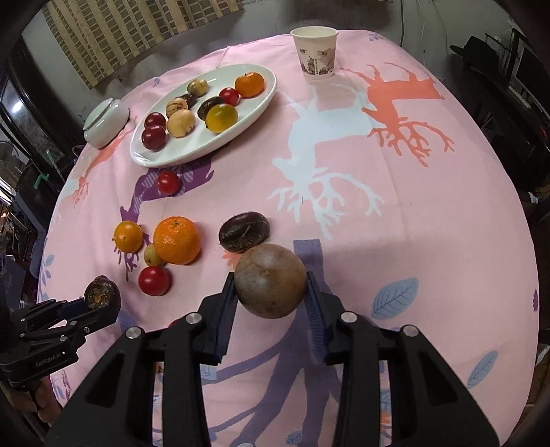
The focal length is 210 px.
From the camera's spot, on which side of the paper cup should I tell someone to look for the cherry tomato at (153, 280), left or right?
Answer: left
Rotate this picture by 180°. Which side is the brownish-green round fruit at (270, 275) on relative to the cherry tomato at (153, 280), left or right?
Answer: left
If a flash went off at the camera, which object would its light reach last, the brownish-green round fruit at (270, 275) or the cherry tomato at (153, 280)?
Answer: the cherry tomato
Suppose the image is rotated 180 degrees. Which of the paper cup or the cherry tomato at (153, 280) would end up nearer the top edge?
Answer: the cherry tomato
